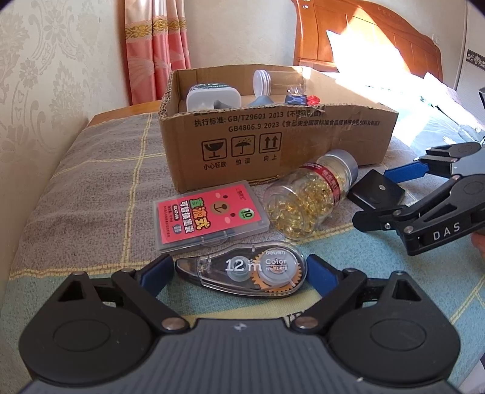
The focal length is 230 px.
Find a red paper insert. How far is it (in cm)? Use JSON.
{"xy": [209, 215], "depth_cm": 17.6}
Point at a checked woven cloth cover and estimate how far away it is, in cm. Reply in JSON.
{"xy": [90, 194], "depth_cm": 19.8}
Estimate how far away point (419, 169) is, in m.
0.187
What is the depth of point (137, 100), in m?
0.739
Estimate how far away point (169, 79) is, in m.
0.267
